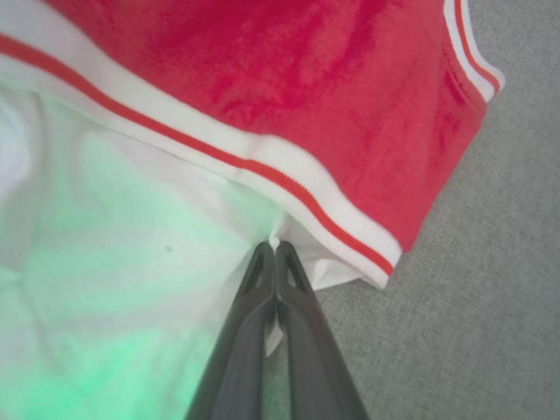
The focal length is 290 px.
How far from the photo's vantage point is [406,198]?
0.101 m

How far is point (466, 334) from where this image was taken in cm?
10.5

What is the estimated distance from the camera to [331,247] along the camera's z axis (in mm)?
95

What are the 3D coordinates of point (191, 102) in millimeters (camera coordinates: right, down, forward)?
(-32, -38, 102)

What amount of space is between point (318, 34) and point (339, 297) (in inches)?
3.88

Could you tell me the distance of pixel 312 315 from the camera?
0.069m

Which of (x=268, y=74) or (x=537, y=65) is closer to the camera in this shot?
(x=268, y=74)

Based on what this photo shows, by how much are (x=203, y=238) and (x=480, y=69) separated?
0.137 m

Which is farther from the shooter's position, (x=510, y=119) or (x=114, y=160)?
(x=510, y=119)

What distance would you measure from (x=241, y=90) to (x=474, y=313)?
0.120 m

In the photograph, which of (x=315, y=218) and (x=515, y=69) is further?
(x=515, y=69)

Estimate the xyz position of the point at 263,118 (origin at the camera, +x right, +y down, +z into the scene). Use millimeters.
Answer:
(-6, -33, 102)

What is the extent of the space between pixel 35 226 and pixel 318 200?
8.9 cm

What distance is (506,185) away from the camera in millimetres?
119

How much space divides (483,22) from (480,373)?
0.156 metres

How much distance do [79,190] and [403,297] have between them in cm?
11.7

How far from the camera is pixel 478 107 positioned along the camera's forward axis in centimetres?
11.6

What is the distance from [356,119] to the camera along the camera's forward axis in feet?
0.336

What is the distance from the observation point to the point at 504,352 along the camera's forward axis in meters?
0.106

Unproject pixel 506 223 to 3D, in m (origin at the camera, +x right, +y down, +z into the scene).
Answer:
(0.093, 0.005, 0.116)

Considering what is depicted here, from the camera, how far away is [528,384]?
0.106 meters
